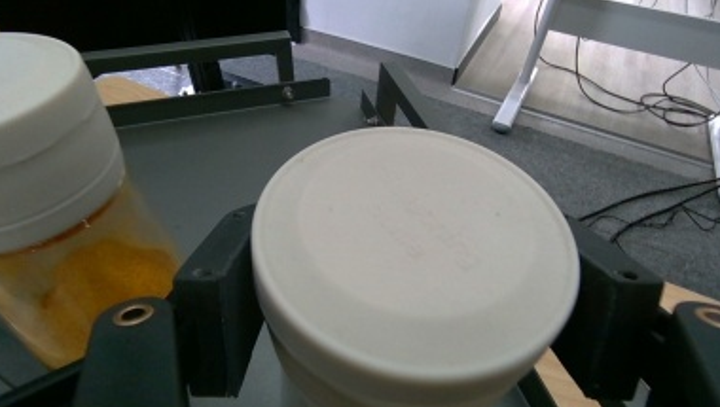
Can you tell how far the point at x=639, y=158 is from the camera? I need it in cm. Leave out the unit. 158.2
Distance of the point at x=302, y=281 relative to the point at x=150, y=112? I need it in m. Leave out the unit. 0.290
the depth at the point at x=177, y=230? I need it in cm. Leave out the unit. 23.9
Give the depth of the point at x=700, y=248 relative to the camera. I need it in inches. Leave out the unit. 50.4
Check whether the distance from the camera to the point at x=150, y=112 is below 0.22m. no
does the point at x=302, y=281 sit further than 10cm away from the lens no
